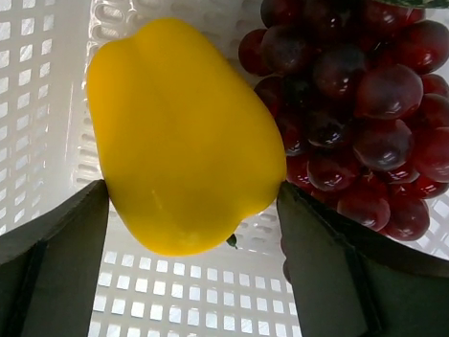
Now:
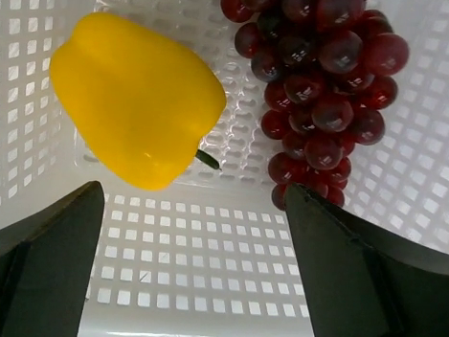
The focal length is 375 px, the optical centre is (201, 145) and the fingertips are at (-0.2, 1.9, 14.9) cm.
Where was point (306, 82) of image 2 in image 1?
[335, 169]
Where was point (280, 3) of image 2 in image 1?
[311, 69]
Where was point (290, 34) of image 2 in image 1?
[321, 110]
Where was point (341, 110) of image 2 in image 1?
[376, 211]
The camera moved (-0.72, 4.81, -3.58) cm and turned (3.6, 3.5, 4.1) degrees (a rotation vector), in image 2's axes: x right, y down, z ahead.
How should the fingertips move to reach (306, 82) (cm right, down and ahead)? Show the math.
Match in image 1: (335, 169)
Lens distortion: small
Corrected for the turn = (335, 169) rotated by (-3.6, -3.5, -4.1) degrees = (312, 183)
Parallax in y = 183 - 82 = 101 px
Pixels from centre = 183 - 145 = 38 px
Depth = (focal length × move down - pixels from centre × move ahead) / parallax = (375 × 4.81 - 38 × (-3.58)) / 101 = (1803.75 - (-136.04)) / 101 = 1939.79 / 101 = 19.2 cm
Right of the camera = (x - centre x) × depth / focal length = (306 - 201) × 19.2 / 375 = 5.4 cm
Down from the camera = (y - centre y) × depth / focal length = (82 - 145) × 19.2 / 375 = -3.2 cm
From the fingertips = (right, down, depth) - fingertips = (5.4, -3.2, 19.2) - (-0.2, 1.9, 14.9) = (5.6, -5.1, 4.3) cm
Would the fingertips close on that exact spot? no
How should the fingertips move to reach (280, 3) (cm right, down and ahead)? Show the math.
Match in image 1: (311, 69)
Lens distortion: small
Corrected for the turn = (311, 69) rotated by (-3.6, -3.5, -4.1) degrees = (281, 88)
Parallax in y = 88 - 3 = 85 px
Pixels from centre = 88 - 145 = -57 px
Depth = (focal length × move down - pixels from centre × move ahead) / parallax = (375 × 4.81 - (-57) × (-3.58)) / 85 = (1803.75 - 204.06) / 85 = 1599.69 / 85 = 18.8 cm
Right of the camera = (x - centre x) × depth / focal length = (280 - 201) × 18.8 / 375 = 4.0 cm
Down from the camera = (y - centre y) × depth / focal length = (3 - 145) × 18.8 / 375 = -7.1 cm
From the fingertips = (right, down, depth) - fingertips = (4.0, -7.1, 18.8) - (-0.2, 1.9, 14.9) = (4.2, -9.0, 3.9) cm
Would the fingertips close on that exact spot? no
